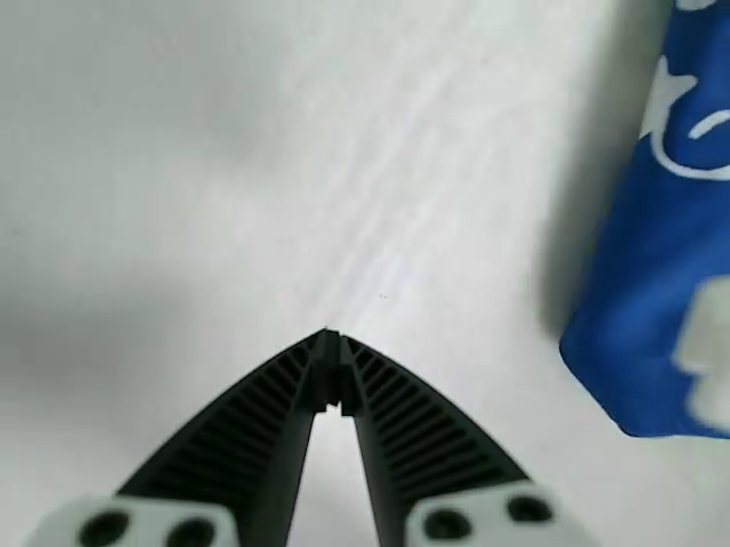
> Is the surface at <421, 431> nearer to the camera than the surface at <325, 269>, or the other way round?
Pretty sure it's the surface at <421, 431>.
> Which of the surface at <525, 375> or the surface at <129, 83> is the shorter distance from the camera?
The surface at <129, 83> is closest.
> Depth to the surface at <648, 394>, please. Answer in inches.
I'd estimate 6.3 in.
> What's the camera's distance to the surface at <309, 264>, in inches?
It's 6.9 in away.
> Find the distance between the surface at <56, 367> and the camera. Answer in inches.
I'd estimate 7.4 in.
